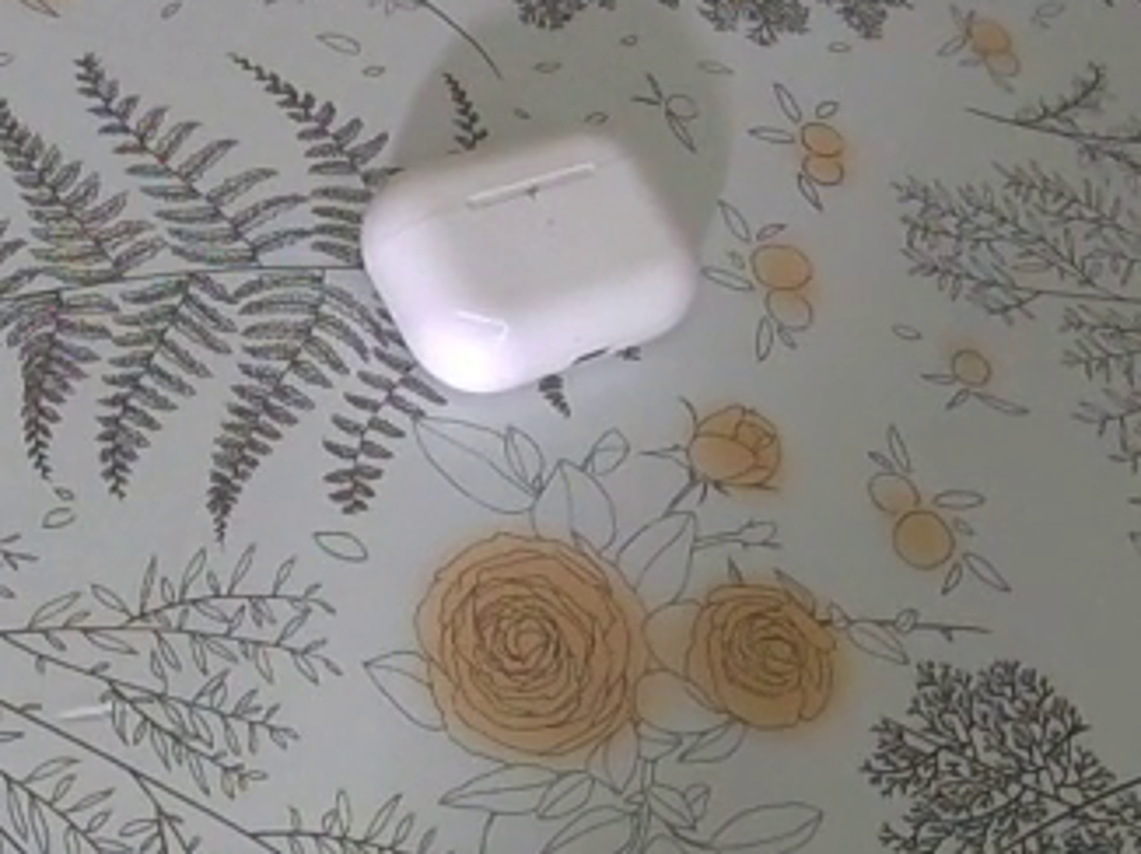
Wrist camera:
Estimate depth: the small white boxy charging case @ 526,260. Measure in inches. I'd estimate 9.4 inches.
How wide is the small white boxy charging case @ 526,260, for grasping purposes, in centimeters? 5.5 centimeters wide.
